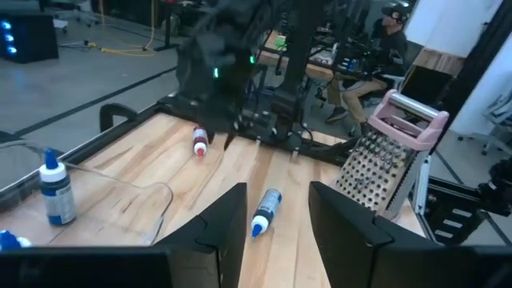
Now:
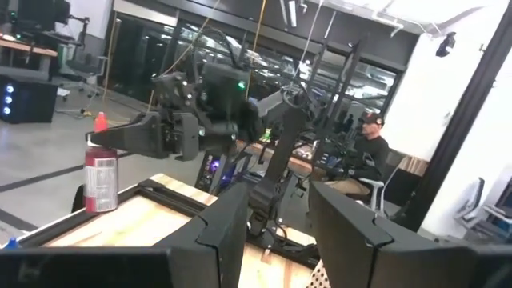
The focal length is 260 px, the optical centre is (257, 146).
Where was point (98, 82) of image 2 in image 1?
[93, 8]
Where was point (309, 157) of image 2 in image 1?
[329, 62]
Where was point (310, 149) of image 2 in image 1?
[329, 53]
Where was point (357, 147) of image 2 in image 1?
[382, 45]
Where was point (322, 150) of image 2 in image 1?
[342, 54]
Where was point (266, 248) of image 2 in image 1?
[293, 150]
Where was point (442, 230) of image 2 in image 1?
[468, 128]
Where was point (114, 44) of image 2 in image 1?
out of view
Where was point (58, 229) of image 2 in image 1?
[92, 147]
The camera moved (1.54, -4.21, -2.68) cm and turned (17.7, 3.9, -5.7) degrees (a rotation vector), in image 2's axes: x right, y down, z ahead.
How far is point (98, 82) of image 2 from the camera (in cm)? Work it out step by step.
In image 1: (93, 8)
Lens distortion: small
Corrected for the turn = (93, 8) rotated by (-17.7, -3.9, 5.7) degrees = (98, 81)
Disparity in y = 81 - 82 = -1 px, too small to triangulate
Depth by eye ~ 508.5 cm
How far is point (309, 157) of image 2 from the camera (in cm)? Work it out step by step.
In image 1: (329, 62)
Lens distortion: small
Corrected for the turn = (329, 62) rotated by (-17.7, -3.9, 5.7) degrees = (311, 152)
Disparity in y = 152 - 157 = -5 px, too small to triangulate
Depth by eye ~ 222.6 cm
